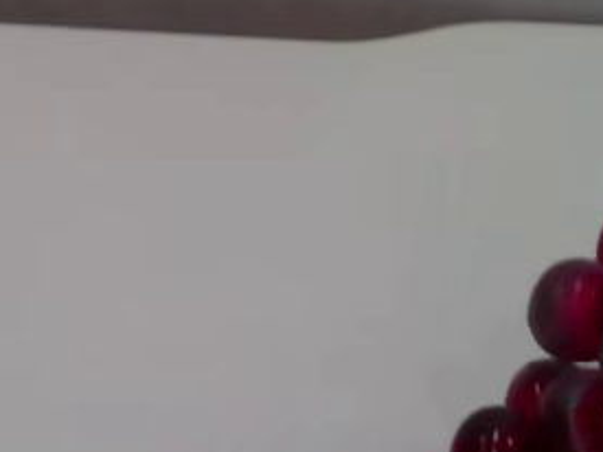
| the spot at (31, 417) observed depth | 307 mm |
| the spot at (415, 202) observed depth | 369 mm |
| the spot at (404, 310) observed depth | 329 mm |
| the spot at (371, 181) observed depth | 381 mm |
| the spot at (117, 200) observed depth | 383 mm |
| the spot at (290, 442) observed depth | 293 mm |
